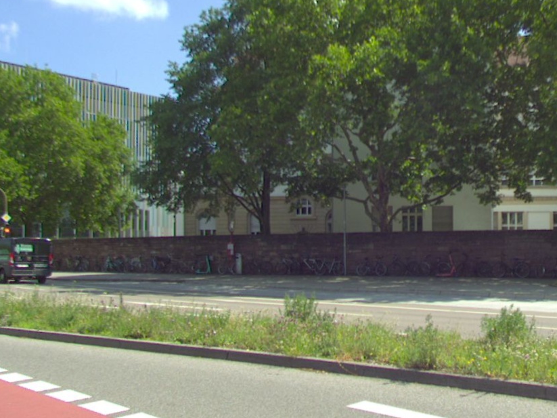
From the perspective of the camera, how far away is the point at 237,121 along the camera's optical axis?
34.8 meters

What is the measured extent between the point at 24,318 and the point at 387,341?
6.69m

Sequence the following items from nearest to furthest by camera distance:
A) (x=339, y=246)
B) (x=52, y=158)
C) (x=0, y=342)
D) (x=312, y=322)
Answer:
(x=312, y=322) → (x=0, y=342) → (x=339, y=246) → (x=52, y=158)

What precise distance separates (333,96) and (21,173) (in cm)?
3162

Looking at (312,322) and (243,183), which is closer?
(312,322)

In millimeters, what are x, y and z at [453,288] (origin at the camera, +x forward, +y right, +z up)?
(24838, 6615, -2930)

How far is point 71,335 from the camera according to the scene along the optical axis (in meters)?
10.5

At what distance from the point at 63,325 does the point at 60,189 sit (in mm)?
44280

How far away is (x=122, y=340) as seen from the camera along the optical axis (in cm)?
963

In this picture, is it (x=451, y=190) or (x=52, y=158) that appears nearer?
(x=451, y=190)

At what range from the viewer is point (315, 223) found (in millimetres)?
58984

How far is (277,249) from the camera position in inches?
1490

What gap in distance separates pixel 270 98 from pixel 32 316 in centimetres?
2084

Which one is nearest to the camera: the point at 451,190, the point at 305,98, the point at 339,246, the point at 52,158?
the point at 305,98

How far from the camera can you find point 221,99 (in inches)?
1409

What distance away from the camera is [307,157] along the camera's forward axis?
3025 centimetres

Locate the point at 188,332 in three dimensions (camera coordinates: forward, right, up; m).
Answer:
(10.00, -1.27, -1.75)

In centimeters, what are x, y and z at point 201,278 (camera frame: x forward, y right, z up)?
(3952, -429, -388)

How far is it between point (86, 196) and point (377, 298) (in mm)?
39952

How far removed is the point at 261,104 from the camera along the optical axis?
32.0 metres

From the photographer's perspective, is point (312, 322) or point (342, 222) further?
point (342, 222)

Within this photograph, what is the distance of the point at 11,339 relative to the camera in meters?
11.0

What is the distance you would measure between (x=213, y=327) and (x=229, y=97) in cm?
2434
